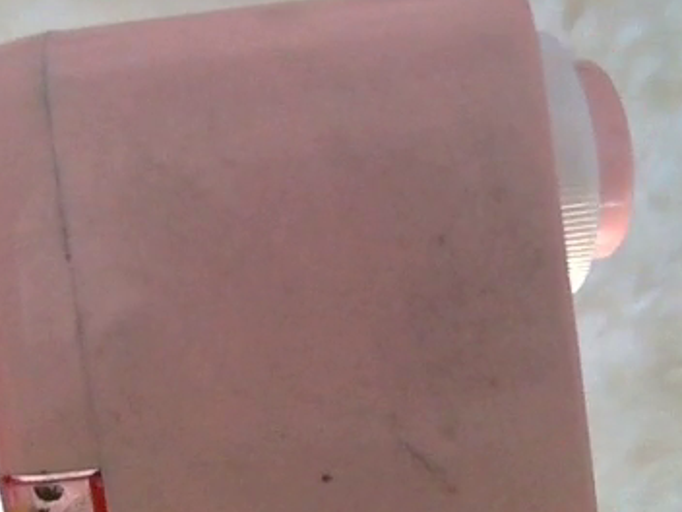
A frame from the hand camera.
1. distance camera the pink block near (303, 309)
7.3 cm
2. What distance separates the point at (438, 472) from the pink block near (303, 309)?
2.1 cm
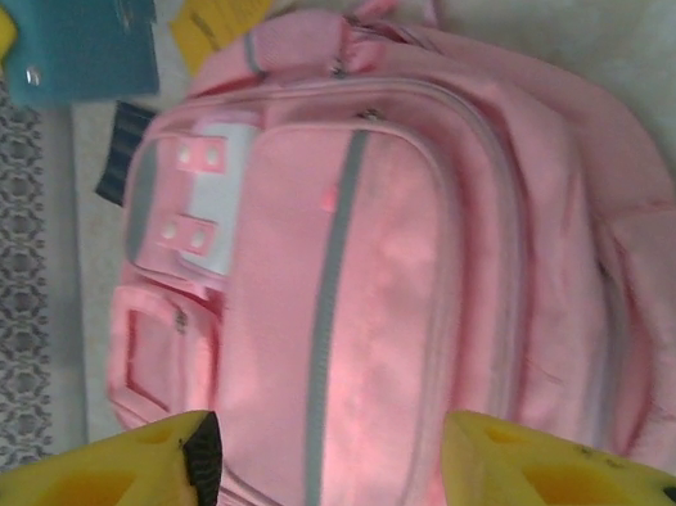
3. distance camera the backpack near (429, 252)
23.3 cm
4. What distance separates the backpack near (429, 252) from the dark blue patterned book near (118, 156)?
56.4 cm
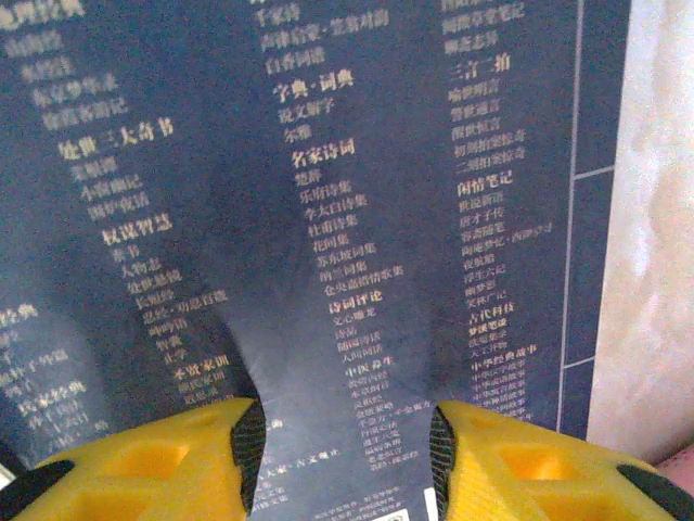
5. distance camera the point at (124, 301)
7.8 cm
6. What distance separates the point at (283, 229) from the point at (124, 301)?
3.2 cm
